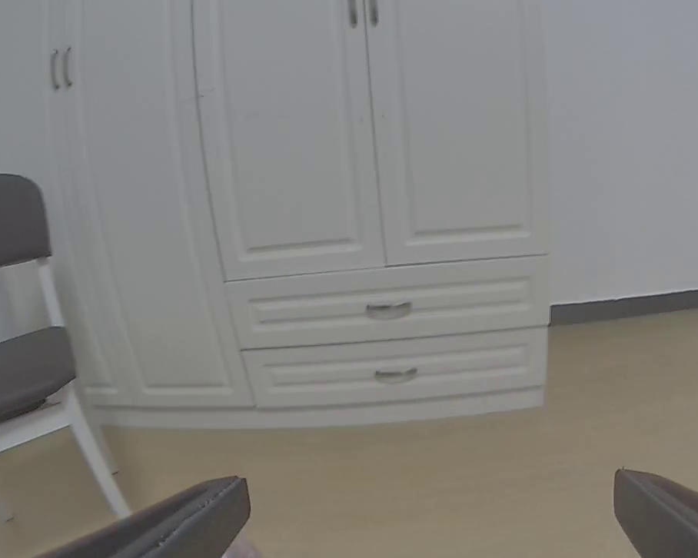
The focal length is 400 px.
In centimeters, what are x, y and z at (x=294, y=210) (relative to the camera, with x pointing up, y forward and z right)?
(15.6, 92.2, -12.8)

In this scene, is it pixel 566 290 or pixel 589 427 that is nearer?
pixel 589 427

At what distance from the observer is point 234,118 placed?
0.879 metres

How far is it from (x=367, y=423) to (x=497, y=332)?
0.439 metres

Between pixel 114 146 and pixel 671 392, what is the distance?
5.452ft

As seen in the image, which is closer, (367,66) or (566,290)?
(367,66)

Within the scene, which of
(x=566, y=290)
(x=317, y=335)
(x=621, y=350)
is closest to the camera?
(x=317, y=335)

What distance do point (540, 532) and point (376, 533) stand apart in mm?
321

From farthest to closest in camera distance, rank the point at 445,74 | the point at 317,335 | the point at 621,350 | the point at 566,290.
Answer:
the point at 566,290 → the point at 621,350 → the point at 317,335 → the point at 445,74

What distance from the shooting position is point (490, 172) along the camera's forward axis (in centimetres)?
83.9

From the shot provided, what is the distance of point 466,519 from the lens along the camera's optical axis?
697 millimetres

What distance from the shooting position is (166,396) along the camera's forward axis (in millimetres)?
1121

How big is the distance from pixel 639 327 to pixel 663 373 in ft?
1.229

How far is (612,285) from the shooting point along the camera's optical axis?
1376 mm

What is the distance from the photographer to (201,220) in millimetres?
954

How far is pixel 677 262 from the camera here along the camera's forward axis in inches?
51.40

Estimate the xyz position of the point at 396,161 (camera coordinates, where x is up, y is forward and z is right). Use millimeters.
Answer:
(260, 863, 101)

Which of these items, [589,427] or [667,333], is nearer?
[589,427]

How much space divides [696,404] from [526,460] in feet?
1.818

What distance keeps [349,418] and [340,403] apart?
0.190 feet

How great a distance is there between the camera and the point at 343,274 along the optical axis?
943 mm

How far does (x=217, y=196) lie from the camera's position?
933 mm

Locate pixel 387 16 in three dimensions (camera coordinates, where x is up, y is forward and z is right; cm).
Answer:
(57.1, 77.5, 6.4)
